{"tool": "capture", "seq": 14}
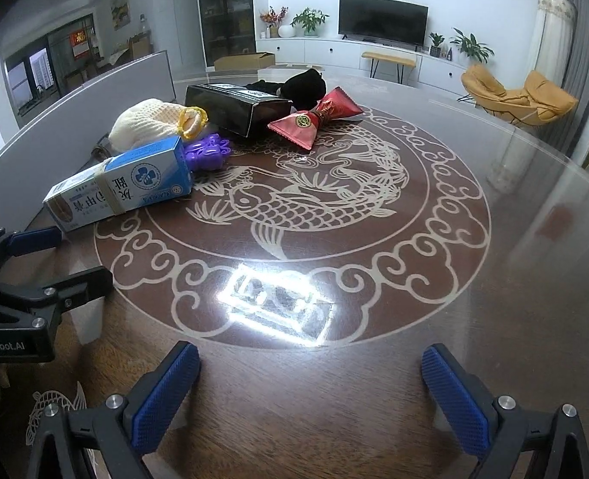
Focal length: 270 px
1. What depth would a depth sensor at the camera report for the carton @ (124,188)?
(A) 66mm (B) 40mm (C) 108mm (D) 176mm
D
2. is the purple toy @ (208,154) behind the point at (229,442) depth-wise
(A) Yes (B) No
A
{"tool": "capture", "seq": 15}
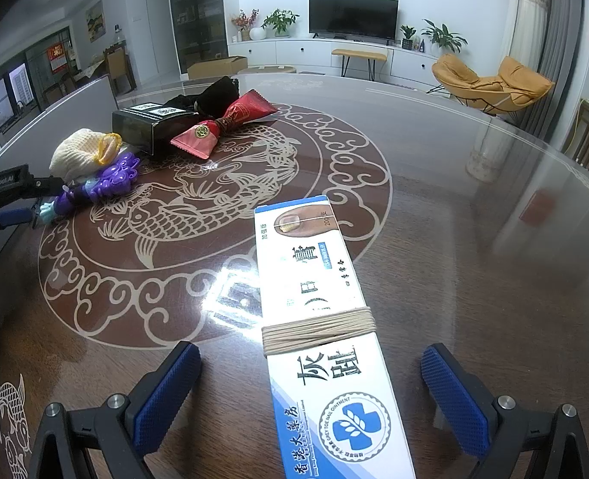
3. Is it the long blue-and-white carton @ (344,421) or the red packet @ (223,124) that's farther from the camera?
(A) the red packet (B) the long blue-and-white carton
A
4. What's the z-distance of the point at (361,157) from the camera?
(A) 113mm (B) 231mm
B
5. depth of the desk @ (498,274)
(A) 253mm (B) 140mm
B
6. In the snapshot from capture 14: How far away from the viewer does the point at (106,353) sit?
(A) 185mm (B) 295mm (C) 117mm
C
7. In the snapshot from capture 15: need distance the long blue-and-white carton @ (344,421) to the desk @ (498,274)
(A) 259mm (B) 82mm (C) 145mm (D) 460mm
C
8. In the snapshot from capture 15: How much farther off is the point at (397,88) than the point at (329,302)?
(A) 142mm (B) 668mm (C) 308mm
C
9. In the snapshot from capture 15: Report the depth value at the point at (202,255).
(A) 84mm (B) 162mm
B
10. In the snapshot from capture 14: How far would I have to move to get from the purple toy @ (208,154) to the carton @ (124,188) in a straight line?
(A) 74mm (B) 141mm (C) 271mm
A
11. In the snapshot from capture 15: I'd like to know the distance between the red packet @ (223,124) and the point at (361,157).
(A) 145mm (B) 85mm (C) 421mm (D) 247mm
A
